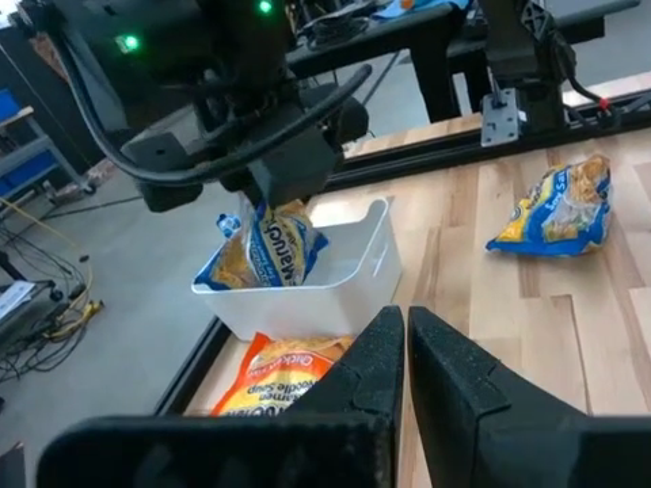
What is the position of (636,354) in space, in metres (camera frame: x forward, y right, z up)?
(0.296, 0.225, -0.080)

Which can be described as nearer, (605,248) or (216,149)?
(216,149)

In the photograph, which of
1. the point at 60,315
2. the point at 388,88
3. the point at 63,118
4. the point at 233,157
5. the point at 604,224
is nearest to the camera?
the point at 233,157

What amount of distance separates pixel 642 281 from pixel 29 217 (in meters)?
4.936

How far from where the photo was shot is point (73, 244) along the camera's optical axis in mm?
3776

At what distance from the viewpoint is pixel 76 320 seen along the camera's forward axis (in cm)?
265.9

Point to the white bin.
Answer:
[354, 251]

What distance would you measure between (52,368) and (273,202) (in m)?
2.569

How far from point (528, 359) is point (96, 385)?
2195mm

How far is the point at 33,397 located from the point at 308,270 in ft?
7.715

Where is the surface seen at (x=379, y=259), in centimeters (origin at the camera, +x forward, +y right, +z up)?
(42.0, 5.2, -1.5)

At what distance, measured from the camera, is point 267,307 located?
41.6cm

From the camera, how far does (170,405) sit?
0.431 metres

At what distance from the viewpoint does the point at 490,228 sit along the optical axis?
1.566 ft

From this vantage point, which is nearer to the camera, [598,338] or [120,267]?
[598,338]

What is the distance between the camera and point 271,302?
408mm

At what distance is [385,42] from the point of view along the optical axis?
0.949 meters

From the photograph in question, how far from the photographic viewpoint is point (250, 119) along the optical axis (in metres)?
0.300
